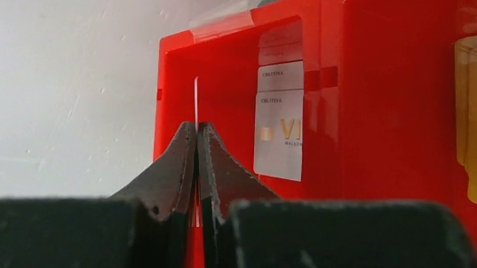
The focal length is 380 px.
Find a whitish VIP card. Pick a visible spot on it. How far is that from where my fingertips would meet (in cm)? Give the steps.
Where the fingertips would meet: at (198, 130), depth ≈ 14.9 cm
Whitish VIP card: at (277, 158), depth ≈ 24.1 cm
Forward = object depth - fingertip depth = 24.1 - 14.9 = 9.2 cm
Right of the fingertips ≈ 4.9 cm
Down from the fingertips ≈ 2.8 cm
Total distance = √(forward² + right² + down²) = √(9.2² + 4.9² + 2.8²) = 10.8 cm
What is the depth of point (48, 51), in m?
0.258
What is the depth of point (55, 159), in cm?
34.2
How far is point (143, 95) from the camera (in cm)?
32.3
